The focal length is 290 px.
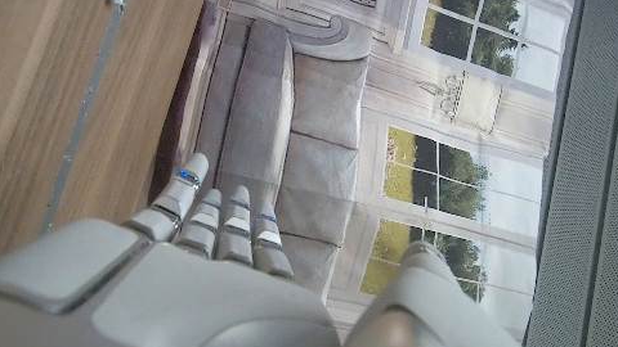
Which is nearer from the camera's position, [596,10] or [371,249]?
[371,249]

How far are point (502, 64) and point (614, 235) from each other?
0.90 metres

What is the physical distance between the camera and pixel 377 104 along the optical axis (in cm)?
64.3

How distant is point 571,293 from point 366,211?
115.7cm

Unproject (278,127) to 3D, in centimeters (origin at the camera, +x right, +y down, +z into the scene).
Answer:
(-6.1, -7.9, 55.5)

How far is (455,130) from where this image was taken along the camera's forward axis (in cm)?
68.8

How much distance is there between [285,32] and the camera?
0.60 m

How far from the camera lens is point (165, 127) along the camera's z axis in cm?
52.5

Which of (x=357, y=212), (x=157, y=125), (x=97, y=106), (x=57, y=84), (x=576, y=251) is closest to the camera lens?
(x=57, y=84)

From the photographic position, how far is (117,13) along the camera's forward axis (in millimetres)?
283

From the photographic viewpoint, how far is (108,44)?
0.920 ft

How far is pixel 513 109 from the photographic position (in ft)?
2.38

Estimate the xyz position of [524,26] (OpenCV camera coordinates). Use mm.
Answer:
(502, -316, 738)

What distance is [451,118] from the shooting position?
690 millimetres

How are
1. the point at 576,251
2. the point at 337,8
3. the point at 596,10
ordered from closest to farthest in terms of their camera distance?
the point at 337,8 < the point at 576,251 < the point at 596,10

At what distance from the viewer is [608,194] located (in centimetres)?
118.2

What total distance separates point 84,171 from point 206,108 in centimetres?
27.8

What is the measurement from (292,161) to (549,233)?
1.33m

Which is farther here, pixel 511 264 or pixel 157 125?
pixel 511 264

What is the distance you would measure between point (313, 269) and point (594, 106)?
1.53 m

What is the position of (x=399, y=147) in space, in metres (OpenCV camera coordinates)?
(0.190, -0.049, 0.629)

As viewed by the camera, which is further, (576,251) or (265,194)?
(576,251)

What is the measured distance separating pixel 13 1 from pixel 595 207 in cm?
167.3
